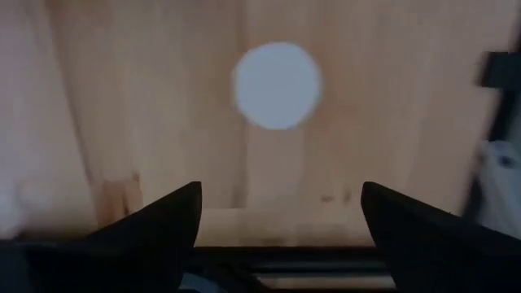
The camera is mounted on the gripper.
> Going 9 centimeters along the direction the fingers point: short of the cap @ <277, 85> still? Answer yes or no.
no
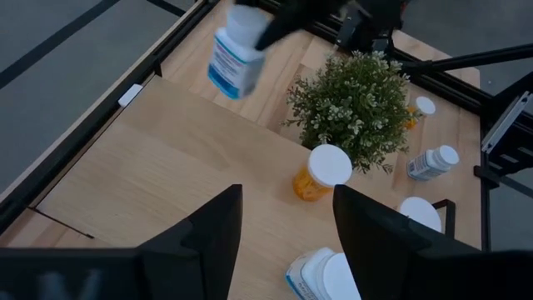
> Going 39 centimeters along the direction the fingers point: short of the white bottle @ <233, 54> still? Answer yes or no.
no
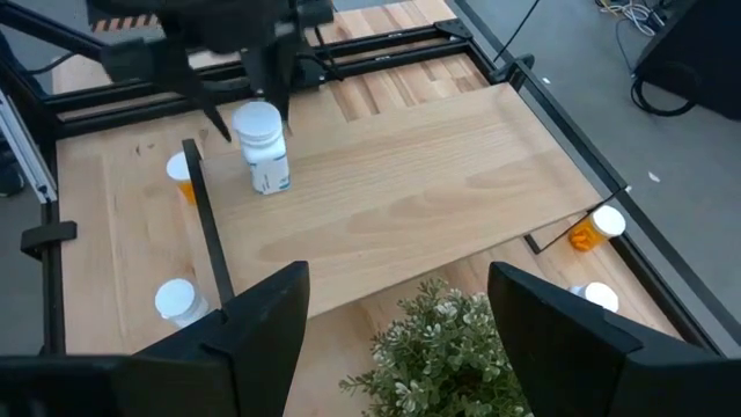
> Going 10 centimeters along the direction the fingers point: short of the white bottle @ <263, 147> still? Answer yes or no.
yes
